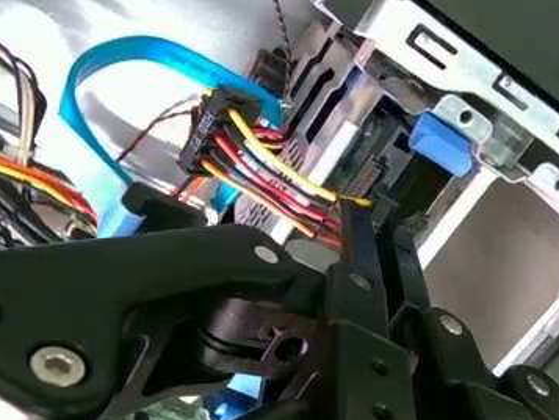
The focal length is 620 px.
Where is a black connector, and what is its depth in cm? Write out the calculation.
Pixel: (226, 99)
Edges: (179, 164), (247, 94)
Apparent span = √((247 − 179)² + (164 − 94)²) = 98 px
Actual span ≈ 2.5 cm
Depth = focal length × actual span ÷ apparent span = 620 × 2.5 ÷ 98 = 15.8 cm
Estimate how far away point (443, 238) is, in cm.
18.1
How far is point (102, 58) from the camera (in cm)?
14.9
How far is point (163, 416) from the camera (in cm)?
37.5
